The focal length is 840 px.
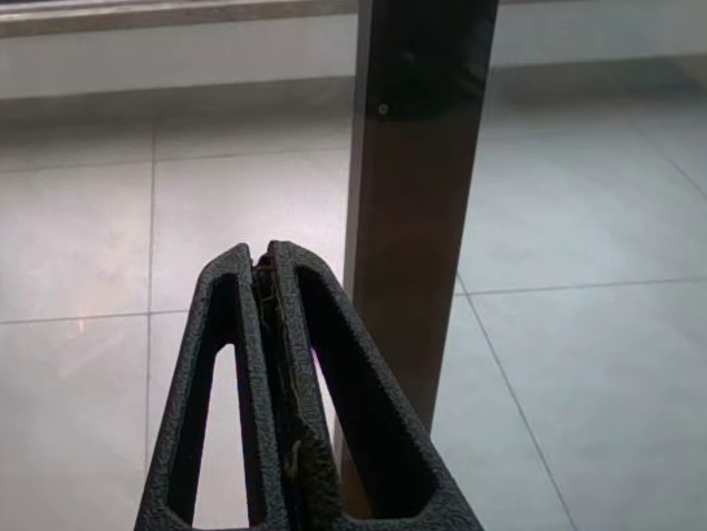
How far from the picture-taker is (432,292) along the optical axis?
0.636 metres

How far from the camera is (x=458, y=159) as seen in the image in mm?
566

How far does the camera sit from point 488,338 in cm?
67.1

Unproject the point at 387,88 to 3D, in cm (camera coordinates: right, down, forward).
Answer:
(1.8, -10.8, 52.9)

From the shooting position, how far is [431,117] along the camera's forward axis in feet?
1.784

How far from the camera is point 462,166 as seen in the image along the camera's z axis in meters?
0.570

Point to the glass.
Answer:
[35, 414]

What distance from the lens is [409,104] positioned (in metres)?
0.537

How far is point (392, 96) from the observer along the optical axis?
1.749 feet

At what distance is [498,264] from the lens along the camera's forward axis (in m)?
0.624
